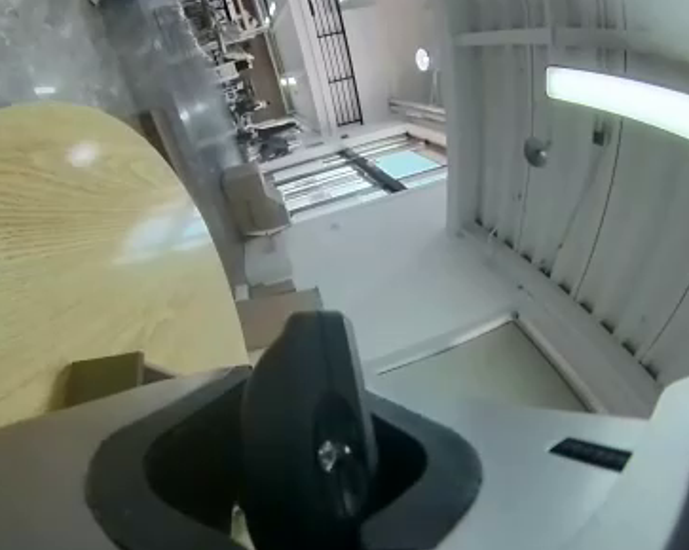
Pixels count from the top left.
Q1. Find the distance between the surface at (x=486, y=217) and the camera. Tell me briefly.
A1. Around 2.91 meters.

Q2. Camera distance of the surface at (x=422, y=397)? Answer in a sentence.
A2. I'd estimate 2.23 meters.

Q3. what depth is the surface at (x=490, y=228) at
Tell me briefly.
A3. 2.93 meters or so.

Q4. which is nearer, the surface at (x=498, y=249) or the surface at (x=528, y=122)
Answer in a sentence.
A4. The surface at (x=528, y=122) is in front.

